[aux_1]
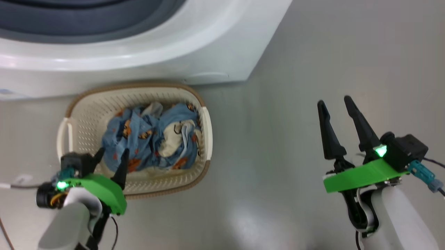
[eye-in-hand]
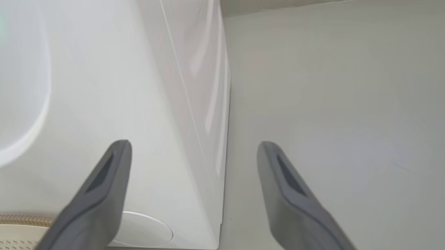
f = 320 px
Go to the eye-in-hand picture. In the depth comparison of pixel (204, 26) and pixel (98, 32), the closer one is pixel (98, 32).
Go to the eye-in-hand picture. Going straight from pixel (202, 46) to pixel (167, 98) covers 19 centimetres.
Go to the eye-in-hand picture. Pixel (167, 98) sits 28 centimetres from the camera.
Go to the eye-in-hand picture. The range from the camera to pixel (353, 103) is 69 centimetres.
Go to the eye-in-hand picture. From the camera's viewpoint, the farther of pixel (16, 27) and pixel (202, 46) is pixel (202, 46).
